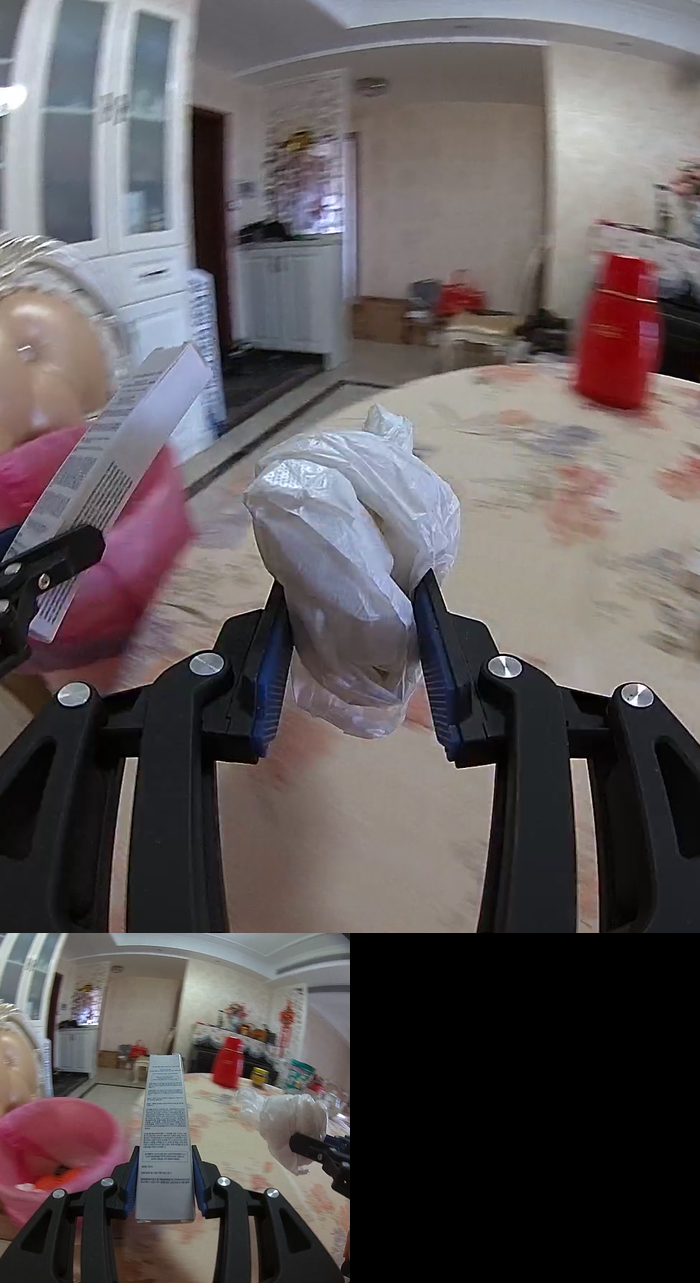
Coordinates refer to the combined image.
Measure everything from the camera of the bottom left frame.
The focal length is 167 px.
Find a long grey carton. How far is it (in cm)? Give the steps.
Position in the image: (164, 1132)
Edge pixels: (140, 1140), (190, 1138)
Size in pixels = √((190 − 140)² + (1140 − 1138)²) = 50 px
Actual size ≈ 3.4 cm
Depth = focal length × actual size ÷ size in pixels = 167 × 3.4 ÷ 50 = 11.4 cm
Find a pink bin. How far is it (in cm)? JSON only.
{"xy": [53, 1138], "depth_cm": 30.8}
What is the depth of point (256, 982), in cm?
210.8
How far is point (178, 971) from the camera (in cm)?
266.8
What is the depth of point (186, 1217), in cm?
8.1
